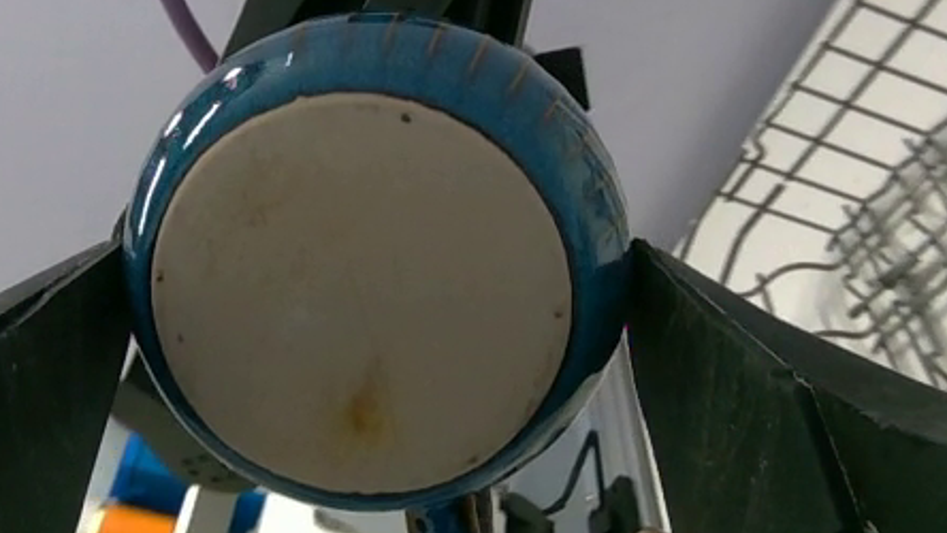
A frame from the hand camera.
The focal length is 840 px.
(1) Do you know how far the fingertips are from the blue striped cup at 367,288?
A: 2.5 centimetres
B: 20.7 centimetres
C: 10.3 centimetres
D: 5.1 centimetres
Solution: A: 2.5 centimetres
